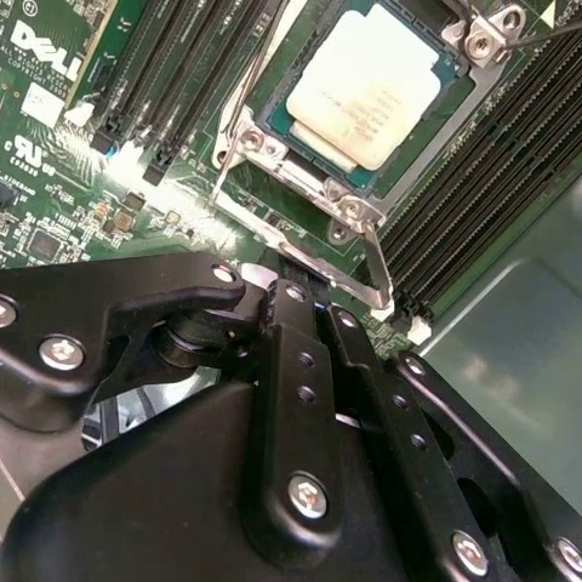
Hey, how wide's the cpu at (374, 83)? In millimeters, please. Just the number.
43

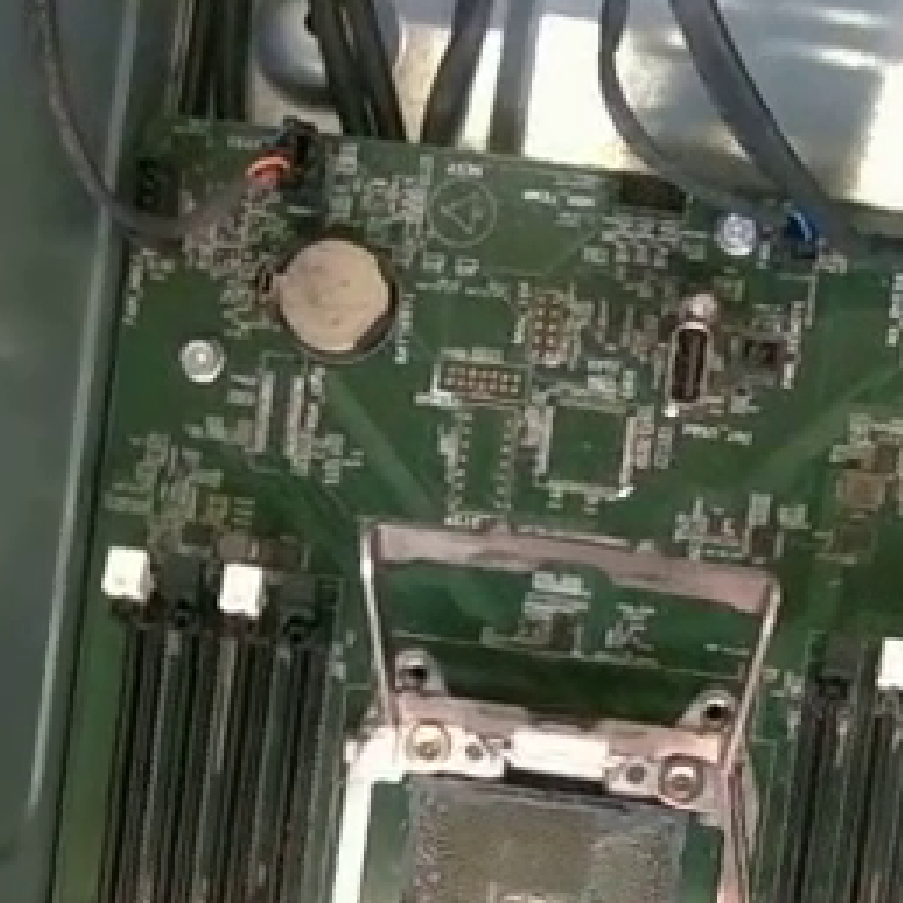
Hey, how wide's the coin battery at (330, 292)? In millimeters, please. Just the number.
22

